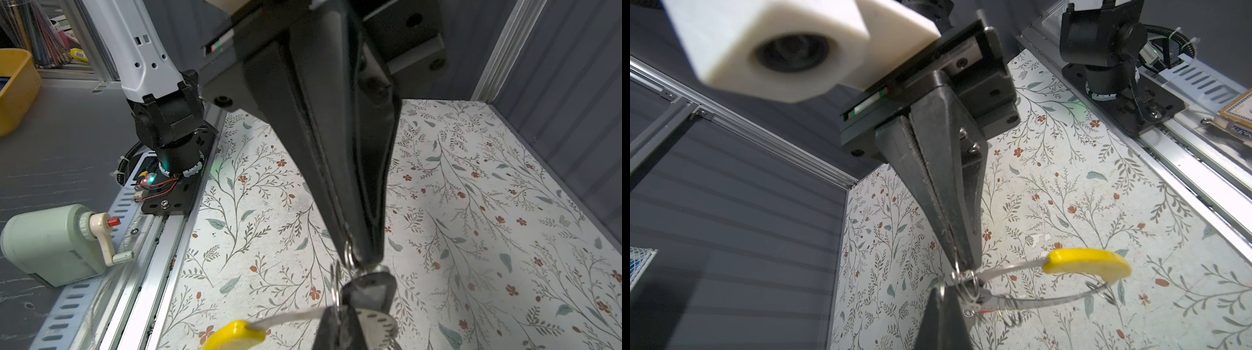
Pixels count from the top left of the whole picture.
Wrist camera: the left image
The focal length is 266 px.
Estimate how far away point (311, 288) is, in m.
0.360
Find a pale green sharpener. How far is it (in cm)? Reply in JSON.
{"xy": [54, 242], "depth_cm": 28.5}
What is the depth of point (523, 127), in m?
0.698
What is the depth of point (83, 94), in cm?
59.6
